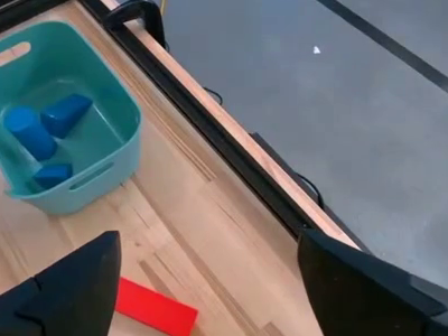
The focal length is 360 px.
Should a hand pushing the red block at (x=143, y=305) toward the gripper rest on its right side, camera's view? Answer: No.
If the gripper is at the image centre, which way, right or left, must it move in the image to reach the red block at (x=143, y=305)? Answer: Left.
If the image were cropped to keep only x >= width / 2, would the teal bin at (x=62, y=68) be cut out? Answer: Yes.
